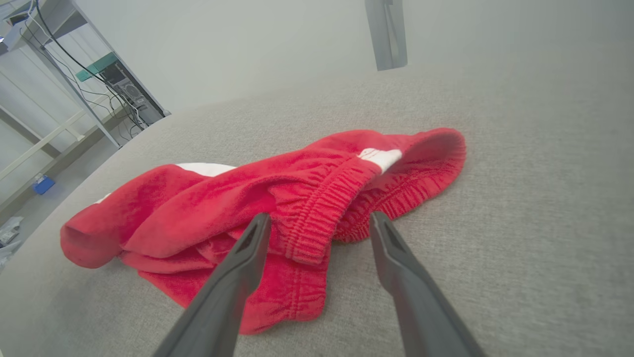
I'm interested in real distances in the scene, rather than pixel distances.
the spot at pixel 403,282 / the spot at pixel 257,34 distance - 78.4cm
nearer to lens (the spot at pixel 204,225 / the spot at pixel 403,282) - the spot at pixel 403,282
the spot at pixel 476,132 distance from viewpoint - 17.6cm
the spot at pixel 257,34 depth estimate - 66.6cm
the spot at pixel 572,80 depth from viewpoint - 17.4cm
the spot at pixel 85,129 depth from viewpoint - 205.9cm
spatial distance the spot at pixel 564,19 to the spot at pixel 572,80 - 41.2cm
